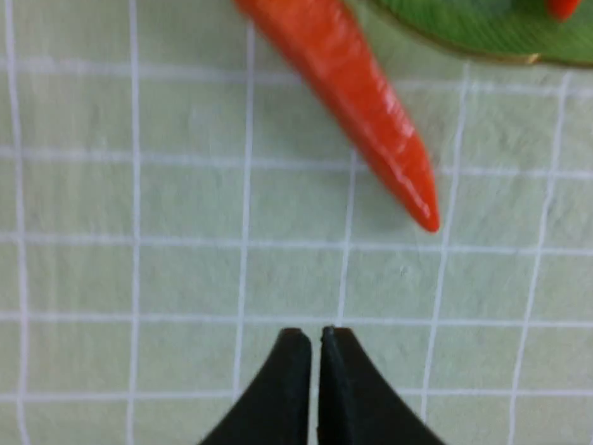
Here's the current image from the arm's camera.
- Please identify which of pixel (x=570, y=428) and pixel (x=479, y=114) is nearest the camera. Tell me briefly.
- That's pixel (x=479, y=114).
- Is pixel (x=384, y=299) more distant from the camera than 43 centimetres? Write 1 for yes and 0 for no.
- 0
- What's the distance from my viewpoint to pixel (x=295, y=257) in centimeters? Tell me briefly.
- 26.8 centimetres from the camera.
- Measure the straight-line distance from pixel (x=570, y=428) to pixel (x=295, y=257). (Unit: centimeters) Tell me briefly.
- I'd say 18.0 centimetres.
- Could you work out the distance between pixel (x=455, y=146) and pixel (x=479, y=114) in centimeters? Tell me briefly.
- Around 1.8 centimetres, point to point.
